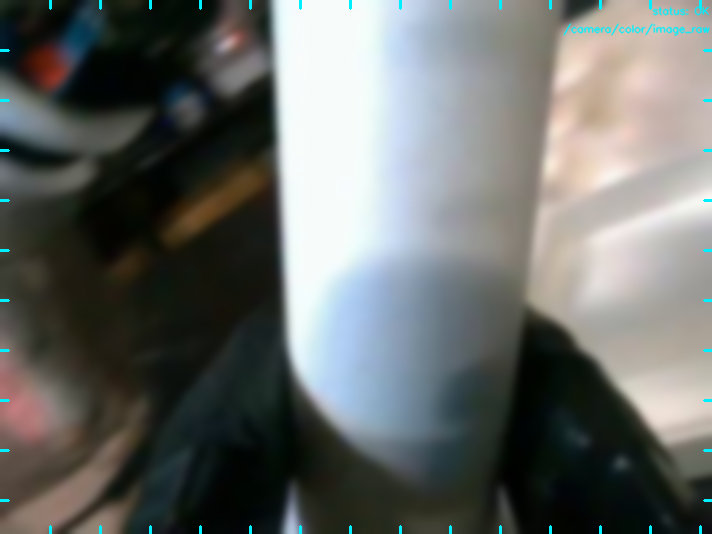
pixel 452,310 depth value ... 6 cm
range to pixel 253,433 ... 6 cm
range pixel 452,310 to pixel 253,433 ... 3 cm
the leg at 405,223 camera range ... 6 cm
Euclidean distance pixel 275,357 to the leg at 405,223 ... 3 cm
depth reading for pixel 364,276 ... 6 cm
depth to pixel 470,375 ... 7 cm
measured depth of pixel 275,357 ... 8 cm
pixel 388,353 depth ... 7 cm
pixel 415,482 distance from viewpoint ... 7 cm
